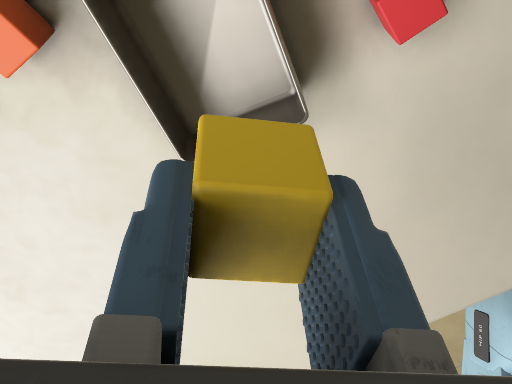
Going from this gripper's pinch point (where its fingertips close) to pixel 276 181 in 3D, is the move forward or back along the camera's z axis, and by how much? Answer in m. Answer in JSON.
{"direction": "back", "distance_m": 0.023}

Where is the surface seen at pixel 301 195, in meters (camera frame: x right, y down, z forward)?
(0.011, 0.001, 0.107)

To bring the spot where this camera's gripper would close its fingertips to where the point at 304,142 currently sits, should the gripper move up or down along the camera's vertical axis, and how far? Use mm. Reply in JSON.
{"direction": "up", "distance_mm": 22}

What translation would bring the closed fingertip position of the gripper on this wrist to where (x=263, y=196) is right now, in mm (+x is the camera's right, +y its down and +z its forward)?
(4, -7, -25)

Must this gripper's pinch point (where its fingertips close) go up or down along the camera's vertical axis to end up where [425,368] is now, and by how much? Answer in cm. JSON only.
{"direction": "down", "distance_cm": 2.3}

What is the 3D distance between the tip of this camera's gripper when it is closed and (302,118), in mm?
192

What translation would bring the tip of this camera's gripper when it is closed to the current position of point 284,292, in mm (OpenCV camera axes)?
(34, 106, 366)

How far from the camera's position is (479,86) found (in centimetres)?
35.0

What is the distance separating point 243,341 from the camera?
0.553 m

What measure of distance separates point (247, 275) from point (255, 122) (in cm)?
4.4

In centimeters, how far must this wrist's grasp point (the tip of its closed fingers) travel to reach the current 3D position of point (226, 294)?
38.0

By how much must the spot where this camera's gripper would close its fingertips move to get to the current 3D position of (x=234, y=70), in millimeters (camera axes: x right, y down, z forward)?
(-14, -98, 197)

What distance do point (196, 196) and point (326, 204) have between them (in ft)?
0.105

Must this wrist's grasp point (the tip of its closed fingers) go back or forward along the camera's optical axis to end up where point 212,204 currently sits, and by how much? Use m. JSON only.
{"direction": "back", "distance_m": 0.024}

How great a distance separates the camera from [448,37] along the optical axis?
32.4cm

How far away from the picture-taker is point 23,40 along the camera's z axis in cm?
27.5

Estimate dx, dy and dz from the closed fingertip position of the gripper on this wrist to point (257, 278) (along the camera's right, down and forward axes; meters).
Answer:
(0.002, 0.017, -0.006)

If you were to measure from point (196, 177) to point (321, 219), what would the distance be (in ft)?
0.110

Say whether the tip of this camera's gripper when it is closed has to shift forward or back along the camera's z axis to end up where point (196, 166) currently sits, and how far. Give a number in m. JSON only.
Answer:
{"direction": "back", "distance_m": 0.022}

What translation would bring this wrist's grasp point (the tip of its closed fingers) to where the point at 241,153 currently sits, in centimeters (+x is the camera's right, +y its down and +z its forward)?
(-0.2, -1.8, -1.5)
